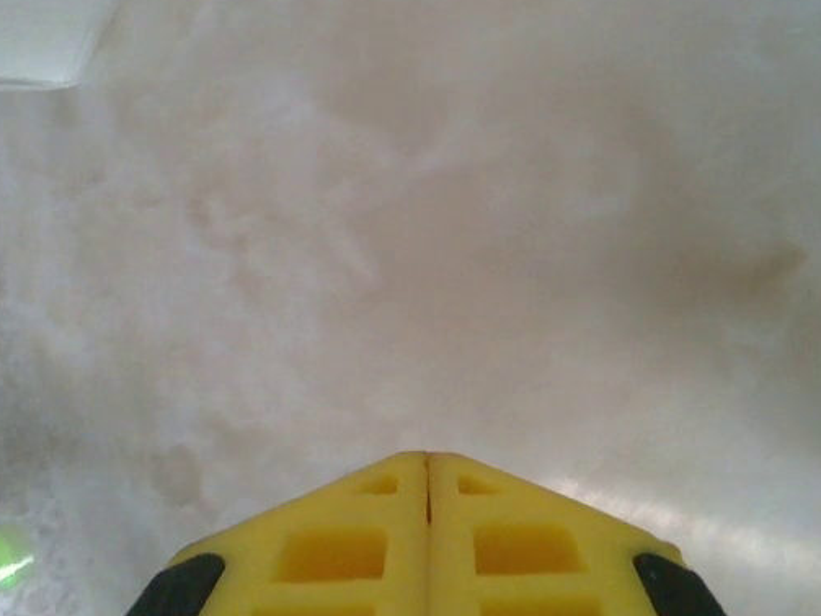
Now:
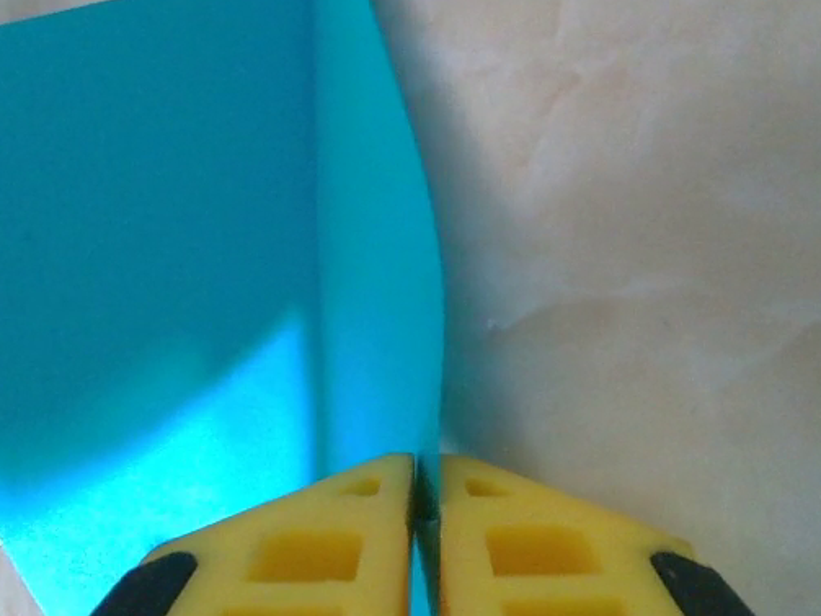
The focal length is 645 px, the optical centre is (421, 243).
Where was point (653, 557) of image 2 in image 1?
on the gripper
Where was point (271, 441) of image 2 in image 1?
out of view
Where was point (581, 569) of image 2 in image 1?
on the gripper
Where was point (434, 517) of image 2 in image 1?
on the gripper
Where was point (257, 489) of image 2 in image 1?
out of view
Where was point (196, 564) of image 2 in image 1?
on the gripper
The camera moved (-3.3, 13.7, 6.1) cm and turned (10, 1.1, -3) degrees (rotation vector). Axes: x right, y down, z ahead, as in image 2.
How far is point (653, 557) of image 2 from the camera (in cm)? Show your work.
Match in image 1: it moves with the camera, so can't triangulate
Estimated depth ≈ 6.3 cm
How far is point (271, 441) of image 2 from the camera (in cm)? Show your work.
Match in image 1: out of view, so can't triangulate
Estimated depth ≈ 11.9 cm
